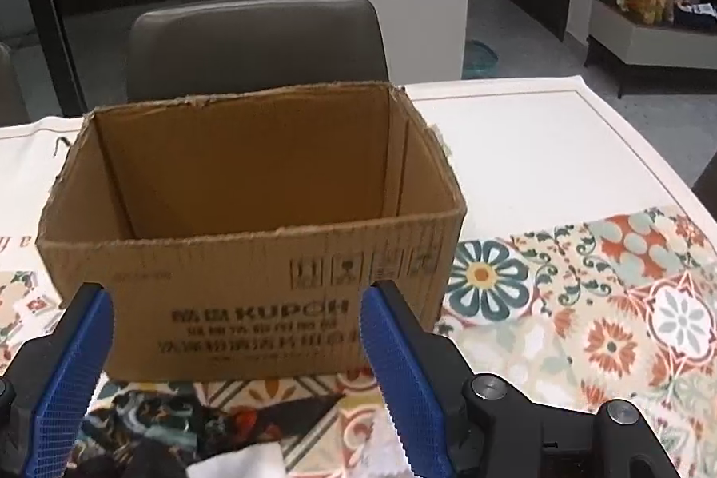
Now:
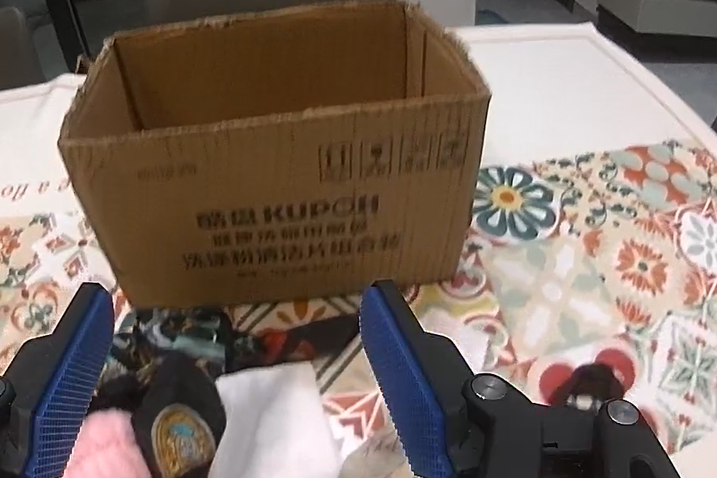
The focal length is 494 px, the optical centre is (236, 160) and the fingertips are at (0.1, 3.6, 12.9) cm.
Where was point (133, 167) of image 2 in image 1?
[108, 270]
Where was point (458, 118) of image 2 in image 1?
[431, 234]
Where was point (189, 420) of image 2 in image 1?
out of view
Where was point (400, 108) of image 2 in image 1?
[373, 226]
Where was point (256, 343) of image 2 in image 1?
[227, 424]
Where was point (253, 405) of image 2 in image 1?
out of view
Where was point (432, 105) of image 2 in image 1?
[405, 224]
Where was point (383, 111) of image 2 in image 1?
[355, 229]
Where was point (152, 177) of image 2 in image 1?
[127, 280]
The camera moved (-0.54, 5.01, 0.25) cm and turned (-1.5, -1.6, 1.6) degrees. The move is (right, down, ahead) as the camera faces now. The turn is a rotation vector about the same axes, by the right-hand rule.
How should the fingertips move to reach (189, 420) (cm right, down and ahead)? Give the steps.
In image 1: out of view, so can't triangulate
Depth by eye ≈ 22.3 cm
Right of the camera ≈ -2.3 cm
Down from the camera ≈ 13.0 cm
Offset = (right, down, depth) − fingertips = (-2.3, 13.0, 22.3) − (0.1, 3.6, 12.9) = (-2.4, 9.4, 9.4) cm
If I closed now, would that point be between the fingertips? no
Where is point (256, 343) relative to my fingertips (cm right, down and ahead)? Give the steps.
In image 1: (227, 424)
Lens distortion: too large to triangulate
Depth by eye ≈ 28.1 cm
Right of the camera ≈ 1.2 cm
Down from the camera ≈ 10.9 cm
Offset = (right, down, depth) − fingertips = (1.2, 10.9, 28.1) − (0.1, 3.6, 12.9) = (1.1, 7.3, 15.2) cm
If I closed now, would that point be between the fingertips? no
